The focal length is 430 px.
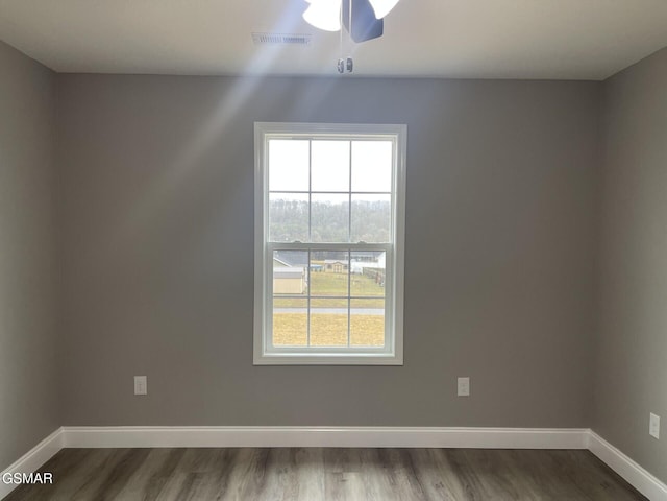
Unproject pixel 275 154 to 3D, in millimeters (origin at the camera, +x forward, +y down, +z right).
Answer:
(2961, -656, -398)

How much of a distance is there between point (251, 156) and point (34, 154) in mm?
1298

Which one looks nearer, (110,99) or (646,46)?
(646,46)

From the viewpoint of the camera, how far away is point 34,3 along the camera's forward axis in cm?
193

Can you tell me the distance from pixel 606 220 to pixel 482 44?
1430 mm

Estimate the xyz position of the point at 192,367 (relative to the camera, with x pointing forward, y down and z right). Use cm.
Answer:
(290, 79, -95)

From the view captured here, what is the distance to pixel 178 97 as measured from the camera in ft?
9.28

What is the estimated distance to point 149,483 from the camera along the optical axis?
2473 millimetres

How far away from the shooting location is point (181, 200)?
2.85m

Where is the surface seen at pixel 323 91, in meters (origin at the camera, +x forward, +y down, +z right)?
(2.86, -1.06, -0.07)

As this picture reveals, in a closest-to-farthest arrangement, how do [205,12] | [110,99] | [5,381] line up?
[205,12] → [5,381] → [110,99]

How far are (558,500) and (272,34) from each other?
115 inches

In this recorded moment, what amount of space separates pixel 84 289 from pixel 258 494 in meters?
1.71

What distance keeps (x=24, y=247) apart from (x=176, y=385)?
4.11 ft

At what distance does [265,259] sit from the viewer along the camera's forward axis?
2936 mm

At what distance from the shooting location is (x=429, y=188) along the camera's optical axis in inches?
114

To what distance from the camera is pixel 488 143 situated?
9.43ft

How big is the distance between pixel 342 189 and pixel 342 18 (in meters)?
1.52

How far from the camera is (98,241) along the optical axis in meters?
2.85

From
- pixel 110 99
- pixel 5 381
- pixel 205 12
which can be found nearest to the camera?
pixel 205 12

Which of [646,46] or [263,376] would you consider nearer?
[646,46]

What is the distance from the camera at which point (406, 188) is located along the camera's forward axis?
2.88 metres
